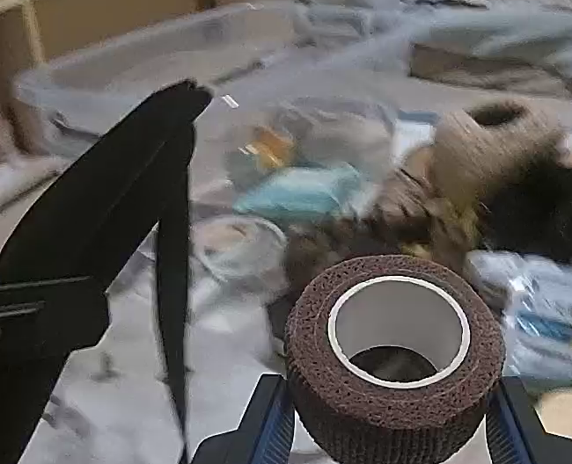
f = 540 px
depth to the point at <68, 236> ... 148 millimeters
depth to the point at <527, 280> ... 344 millimeters
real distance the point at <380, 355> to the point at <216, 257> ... 375 millimeters
